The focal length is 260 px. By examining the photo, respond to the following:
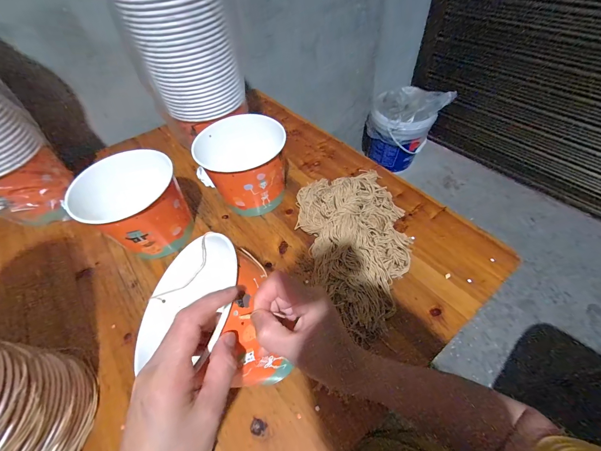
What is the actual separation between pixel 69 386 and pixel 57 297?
0.19 metres

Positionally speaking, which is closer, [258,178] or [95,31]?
[258,178]

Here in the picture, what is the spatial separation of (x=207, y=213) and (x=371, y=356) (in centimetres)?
40.5

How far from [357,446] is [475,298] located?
0.868ft

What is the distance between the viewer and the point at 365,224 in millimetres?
469

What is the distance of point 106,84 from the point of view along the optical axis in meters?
0.69

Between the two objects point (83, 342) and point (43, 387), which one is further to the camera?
point (83, 342)

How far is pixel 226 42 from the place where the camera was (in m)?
0.47

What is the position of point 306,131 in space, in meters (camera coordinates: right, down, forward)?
(0.017, -0.253, 0.700)

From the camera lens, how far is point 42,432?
286mm

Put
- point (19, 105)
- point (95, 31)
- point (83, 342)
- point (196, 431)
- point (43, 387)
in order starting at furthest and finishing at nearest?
1. point (95, 31)
2. point (19, 105)
3. point (83, 342)
4. point (43, 387)
5. point (196, 431)

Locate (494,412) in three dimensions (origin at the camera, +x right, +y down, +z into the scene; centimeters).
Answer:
(20.5, 19.7, 27.5)

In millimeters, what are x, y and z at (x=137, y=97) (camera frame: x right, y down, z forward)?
(-464, -365, 742)

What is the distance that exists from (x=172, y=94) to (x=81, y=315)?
0.42 metres

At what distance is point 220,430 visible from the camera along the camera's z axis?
12.98 inches

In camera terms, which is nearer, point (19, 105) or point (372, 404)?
point (372, 404)

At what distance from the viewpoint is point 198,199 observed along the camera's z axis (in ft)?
1.88

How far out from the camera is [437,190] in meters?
1.52

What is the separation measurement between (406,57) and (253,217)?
4.557 feet

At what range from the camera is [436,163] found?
1.52 metres

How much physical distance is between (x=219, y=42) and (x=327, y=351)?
534 mm

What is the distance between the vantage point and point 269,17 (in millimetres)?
904

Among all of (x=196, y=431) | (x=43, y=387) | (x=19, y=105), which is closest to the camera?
(x=196, y=431)
